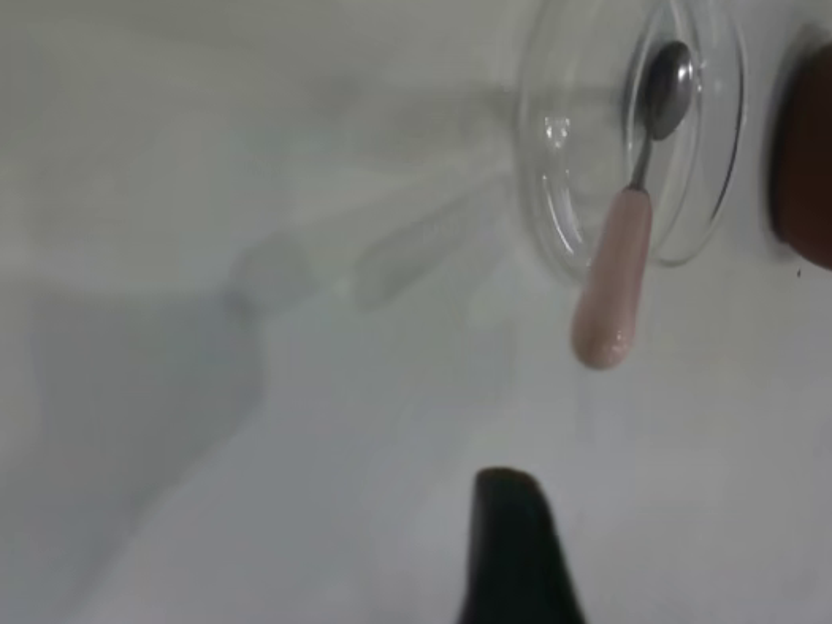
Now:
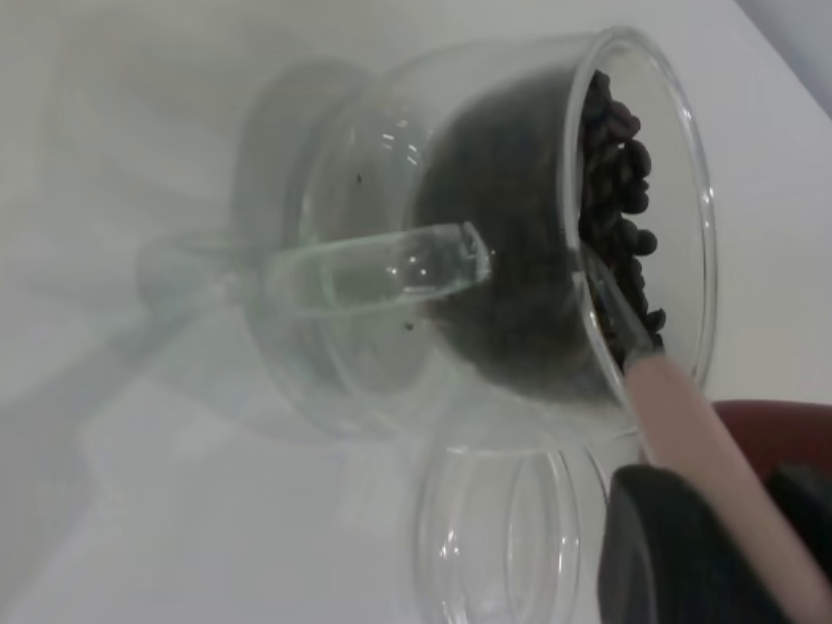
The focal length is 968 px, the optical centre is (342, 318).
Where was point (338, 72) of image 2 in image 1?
out of view
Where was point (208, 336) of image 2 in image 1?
out of view
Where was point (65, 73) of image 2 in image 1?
out of view
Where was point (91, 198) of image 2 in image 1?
out of view
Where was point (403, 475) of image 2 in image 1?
[522, 7]
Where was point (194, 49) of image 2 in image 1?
out of view
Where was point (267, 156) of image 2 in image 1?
out of view
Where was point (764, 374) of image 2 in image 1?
out of view
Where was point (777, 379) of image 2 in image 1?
out of view
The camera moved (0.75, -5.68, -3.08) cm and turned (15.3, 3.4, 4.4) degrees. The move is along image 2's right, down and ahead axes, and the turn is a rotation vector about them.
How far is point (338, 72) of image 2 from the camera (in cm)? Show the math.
In image 1: out of view, so can't triangulate
Estimated depth ~ 26.3 cm
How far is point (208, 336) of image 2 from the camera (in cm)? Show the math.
In image 1: out of view, so can't triangulate
Estimated depth ~ 21.9 cm
